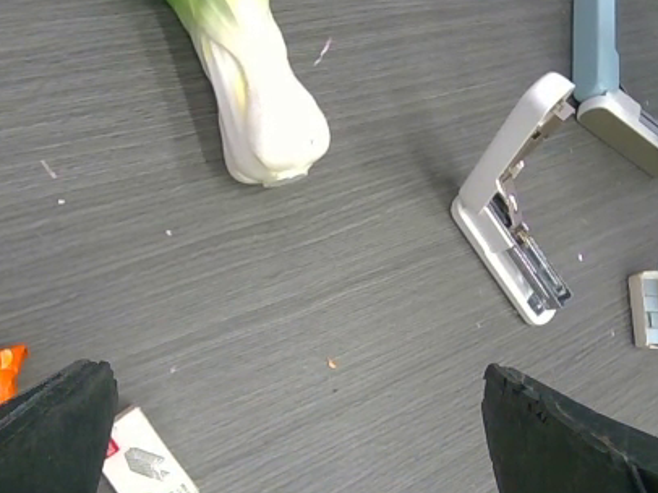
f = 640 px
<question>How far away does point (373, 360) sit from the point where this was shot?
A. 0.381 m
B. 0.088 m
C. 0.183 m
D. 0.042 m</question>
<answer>A</answer>
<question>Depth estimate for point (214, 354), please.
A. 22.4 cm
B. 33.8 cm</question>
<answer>B</answer>
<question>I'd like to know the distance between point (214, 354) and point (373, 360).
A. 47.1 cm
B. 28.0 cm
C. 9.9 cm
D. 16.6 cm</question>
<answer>C</answer>
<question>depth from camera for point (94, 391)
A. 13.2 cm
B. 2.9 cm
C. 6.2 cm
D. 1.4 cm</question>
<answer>A</answer>
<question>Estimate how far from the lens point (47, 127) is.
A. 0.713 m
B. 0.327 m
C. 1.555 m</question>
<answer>B</answer>
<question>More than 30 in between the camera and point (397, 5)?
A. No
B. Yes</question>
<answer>A</answer>
